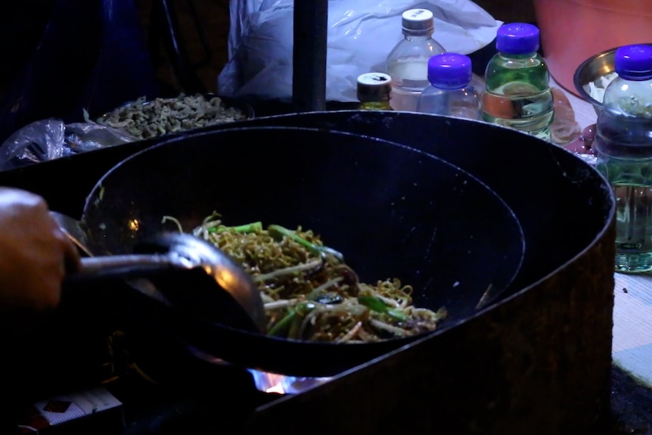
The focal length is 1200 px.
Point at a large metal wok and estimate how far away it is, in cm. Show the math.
Pixel: (330, 203)
Opposite edges: (88, 197), (521, 248)
Span in pixels = sqrt((521 - 88)**2 + (248 - 197)**2) = 436 px
True span ~ 40.4 cm
Depth = focal length * true span / span in pixels = 1200 * 40.4 / 436 = 111.2 cm
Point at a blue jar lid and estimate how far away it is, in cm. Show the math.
Pixel: (449, 70)
Opposite edges: (428, 70), (470, 70)
Span in pixels = 470 - 428 = 42 px
True span ~ 4.6 cm
Depth = focal length * true span / span in pixels = 1200 * 4.6 / 42 = 131.4 cm
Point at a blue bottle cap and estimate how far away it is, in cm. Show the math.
Pixel: (517, 38)
Opposite edges: (495, 40), (538, 38)
Span in pixels = sqrt((538 - 495)**2 + (40 - 38)**2) = 43 px
True span ~ 4.6 cm
Depth = focal length * true span / span in pixels = 1200 * 4.6 / 43 = 128.4 cm
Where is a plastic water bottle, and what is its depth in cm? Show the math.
Pixel: (518, 82)
Opposite edges: (512, 23), (523, 130)
Span in pixels = sqrt((523 - 512)**2 + (130 - 23)**2) = 108 px
True span ~ 12.4 cm
Depth = focal length * true span / span in pixels = 1200 * 12.4 / 108 = 137.8 cm
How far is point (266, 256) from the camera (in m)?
1.086
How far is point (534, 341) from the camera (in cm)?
92.8
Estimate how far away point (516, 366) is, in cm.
92.7
